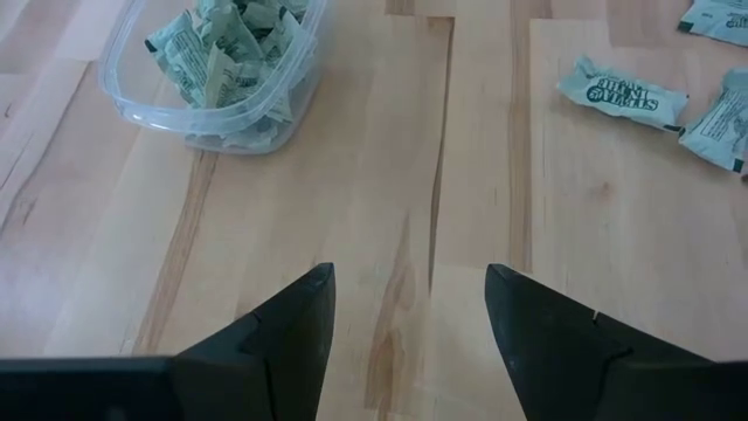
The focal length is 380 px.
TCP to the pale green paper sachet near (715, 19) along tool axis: 13.2cm
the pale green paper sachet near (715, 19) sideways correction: Right by 17.4cm
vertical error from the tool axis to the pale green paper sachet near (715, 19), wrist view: Up by 8.5cm
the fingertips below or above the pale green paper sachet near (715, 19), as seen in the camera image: Below
